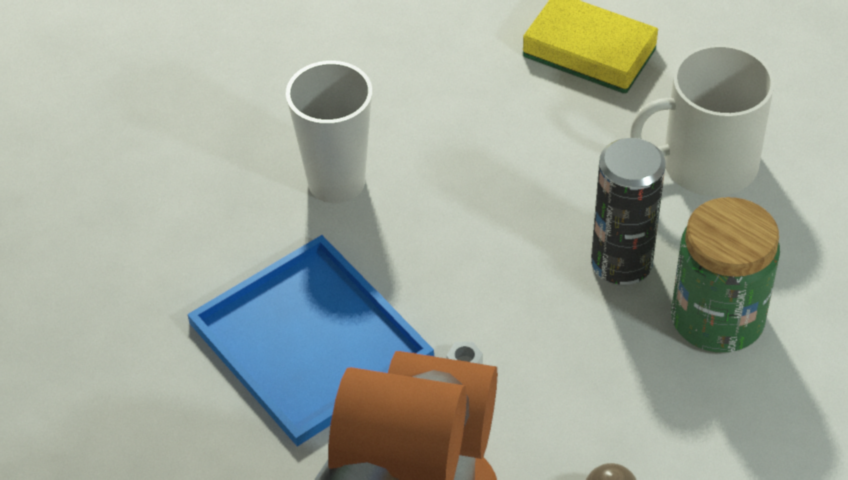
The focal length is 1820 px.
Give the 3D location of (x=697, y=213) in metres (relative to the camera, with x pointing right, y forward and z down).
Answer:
(0.217, 1.439, -0.021)

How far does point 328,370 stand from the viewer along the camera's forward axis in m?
1.486

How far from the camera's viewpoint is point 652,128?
165.6cm

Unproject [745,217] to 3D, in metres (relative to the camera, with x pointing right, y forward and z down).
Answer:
(0.254, 1.436, -0.018)

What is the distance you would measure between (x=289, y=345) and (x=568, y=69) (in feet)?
1.310

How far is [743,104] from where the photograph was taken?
161.6 cm

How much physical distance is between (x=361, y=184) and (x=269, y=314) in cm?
15.7

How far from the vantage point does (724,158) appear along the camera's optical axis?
1.564 metres

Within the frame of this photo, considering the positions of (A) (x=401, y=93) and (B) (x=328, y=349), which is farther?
(A) (x=401, y=93)

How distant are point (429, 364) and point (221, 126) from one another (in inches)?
18.70

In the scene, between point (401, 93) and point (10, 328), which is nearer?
point (10, 328)

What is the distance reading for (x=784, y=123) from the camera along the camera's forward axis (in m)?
1.657

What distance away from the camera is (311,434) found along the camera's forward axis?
144.5cm

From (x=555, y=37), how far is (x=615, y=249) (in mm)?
277

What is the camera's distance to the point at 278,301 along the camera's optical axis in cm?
153.3

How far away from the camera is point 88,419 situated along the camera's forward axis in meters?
1.463

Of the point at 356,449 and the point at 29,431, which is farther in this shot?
the point at 29,431
